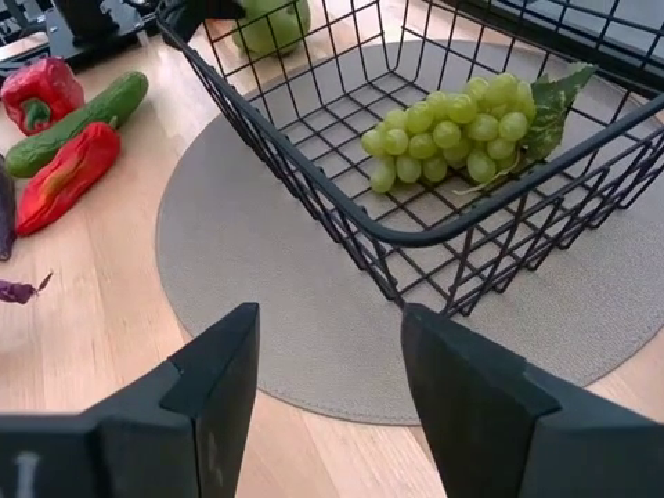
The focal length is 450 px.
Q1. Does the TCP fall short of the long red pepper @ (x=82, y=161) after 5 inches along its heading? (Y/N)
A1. Y.

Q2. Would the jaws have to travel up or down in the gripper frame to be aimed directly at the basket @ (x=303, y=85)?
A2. Up.

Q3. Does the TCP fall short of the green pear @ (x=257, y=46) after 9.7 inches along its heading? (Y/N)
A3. Y.

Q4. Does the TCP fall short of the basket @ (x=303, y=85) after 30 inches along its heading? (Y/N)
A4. N.

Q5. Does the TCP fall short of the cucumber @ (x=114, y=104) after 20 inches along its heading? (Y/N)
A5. N.

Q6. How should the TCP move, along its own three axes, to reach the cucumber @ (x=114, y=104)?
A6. Left by 19.4 centimetres, up by 3.7 centimetres, forward by 36.8 centimetres.

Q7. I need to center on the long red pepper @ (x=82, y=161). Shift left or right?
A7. Left.

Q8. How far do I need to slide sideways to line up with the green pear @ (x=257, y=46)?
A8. Left by 4.8 centimetres.

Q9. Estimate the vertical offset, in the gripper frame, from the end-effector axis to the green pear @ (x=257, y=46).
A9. Up by 8.9 centimetres.

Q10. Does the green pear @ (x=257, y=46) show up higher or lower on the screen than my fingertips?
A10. Higher.

